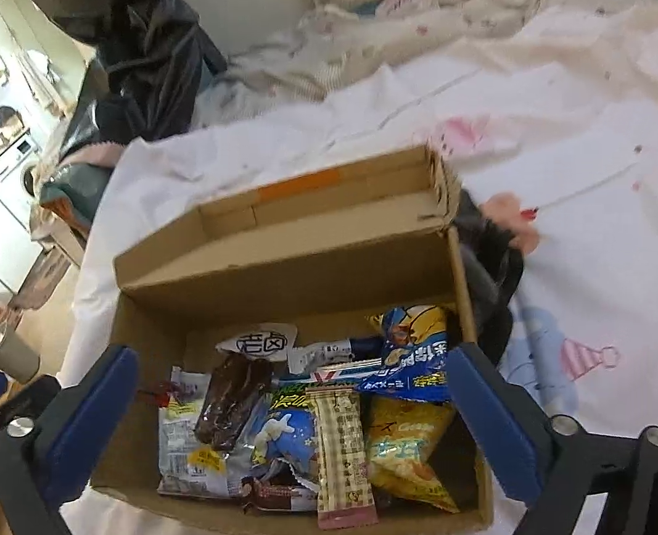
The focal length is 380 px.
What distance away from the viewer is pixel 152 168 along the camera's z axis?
23.71 inches

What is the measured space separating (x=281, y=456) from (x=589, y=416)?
227 mm

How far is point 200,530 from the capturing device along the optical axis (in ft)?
0.861

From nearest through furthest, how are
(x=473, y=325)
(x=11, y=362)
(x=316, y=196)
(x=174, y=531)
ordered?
(x=473, y=325), (x=174, y=531), (x=316, y=196), (x=11, y=362)

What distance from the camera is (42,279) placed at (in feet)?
6.582

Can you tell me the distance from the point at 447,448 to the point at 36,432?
251 mm

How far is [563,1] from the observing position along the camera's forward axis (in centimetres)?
61.5

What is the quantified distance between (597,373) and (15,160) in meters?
3.205

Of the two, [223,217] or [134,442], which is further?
[223,217]

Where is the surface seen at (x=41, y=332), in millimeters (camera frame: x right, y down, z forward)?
(-1494, 380, 1566)

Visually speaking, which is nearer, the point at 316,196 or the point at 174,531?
the point at 174,531

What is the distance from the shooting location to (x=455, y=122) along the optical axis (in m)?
0.477

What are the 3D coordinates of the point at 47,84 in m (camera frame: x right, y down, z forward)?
(-2.267, -1.467, 2.195)

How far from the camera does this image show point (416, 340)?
25.8 centimetres

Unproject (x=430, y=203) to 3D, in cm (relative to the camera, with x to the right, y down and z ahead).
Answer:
(8.5, -5.2, 30.5)

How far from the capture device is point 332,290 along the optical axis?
0.994 feet

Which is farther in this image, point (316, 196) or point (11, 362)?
point (11, 362)

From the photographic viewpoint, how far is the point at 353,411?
0.773 feet

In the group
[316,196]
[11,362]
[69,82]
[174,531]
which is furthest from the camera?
[69,82]

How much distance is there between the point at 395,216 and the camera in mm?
284

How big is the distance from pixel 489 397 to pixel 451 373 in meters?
0.024

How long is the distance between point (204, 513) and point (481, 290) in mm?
266

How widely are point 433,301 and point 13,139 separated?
315.0 centimetres
